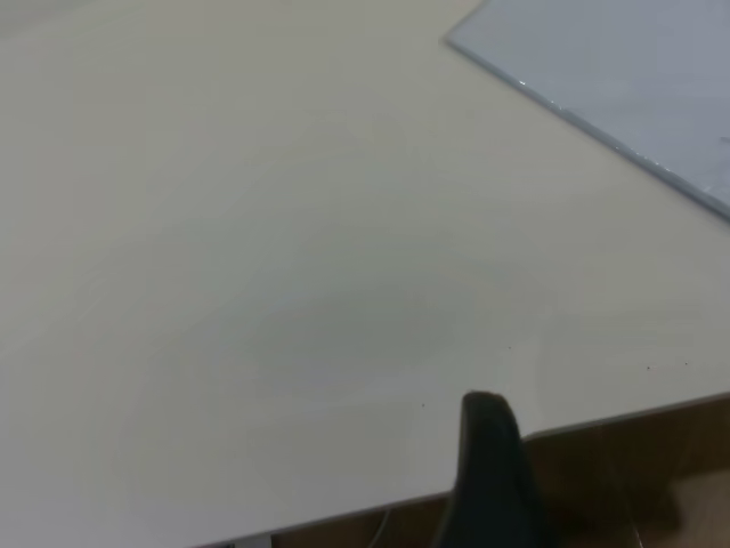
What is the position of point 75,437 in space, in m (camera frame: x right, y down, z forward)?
(-0.198, 0.104, 0.471)

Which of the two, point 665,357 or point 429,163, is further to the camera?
point 429,163

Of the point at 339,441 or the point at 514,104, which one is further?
the point at 514,104

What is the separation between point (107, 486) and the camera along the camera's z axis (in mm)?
456

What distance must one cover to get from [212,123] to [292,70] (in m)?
0.085

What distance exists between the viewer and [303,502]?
1.463 feet

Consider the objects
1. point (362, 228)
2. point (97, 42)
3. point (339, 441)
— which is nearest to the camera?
point (339, 441)

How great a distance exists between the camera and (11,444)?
471 millimetres

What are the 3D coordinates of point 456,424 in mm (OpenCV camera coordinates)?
(55, 94, 462)

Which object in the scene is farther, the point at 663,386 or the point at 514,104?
the point at 514,104

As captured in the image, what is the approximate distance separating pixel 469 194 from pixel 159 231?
0.241m

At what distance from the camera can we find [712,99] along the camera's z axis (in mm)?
577

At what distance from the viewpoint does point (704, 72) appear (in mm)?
590

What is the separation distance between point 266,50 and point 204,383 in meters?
0.303

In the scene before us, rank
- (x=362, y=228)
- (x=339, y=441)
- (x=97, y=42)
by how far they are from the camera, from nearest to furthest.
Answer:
1. (x=339, y=441)
2. (x=362, y=228)
3. (x=97, y=42)

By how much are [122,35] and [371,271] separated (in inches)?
12.79

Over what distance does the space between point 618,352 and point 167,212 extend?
0.351 metres

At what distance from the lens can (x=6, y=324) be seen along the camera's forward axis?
0.510 meters

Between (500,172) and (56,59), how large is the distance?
39.8cm

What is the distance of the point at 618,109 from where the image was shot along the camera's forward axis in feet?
1.879

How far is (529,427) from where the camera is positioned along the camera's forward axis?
46.1 centimetres

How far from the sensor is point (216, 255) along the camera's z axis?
52.9 centimetres

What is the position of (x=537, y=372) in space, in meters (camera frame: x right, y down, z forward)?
(0.113, 0.062, 0.478)
